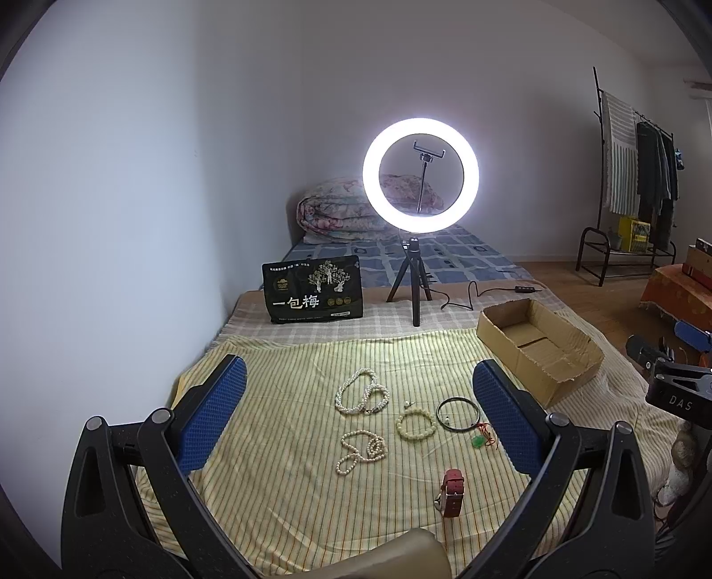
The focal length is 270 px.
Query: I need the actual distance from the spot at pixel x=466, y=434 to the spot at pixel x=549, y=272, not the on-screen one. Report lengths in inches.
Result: I'd say 74.2 in.
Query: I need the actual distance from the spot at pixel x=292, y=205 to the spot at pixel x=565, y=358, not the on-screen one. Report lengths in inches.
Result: I'd say 53.2 in.
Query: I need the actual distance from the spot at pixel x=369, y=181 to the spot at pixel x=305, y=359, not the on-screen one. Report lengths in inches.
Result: I'd say 15.4 in.
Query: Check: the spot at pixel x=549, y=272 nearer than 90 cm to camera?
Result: No.
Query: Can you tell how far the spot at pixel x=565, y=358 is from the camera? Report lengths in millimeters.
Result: Looks like 428 mm.
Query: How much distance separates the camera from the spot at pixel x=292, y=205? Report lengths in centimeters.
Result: That's 138.7 cm.
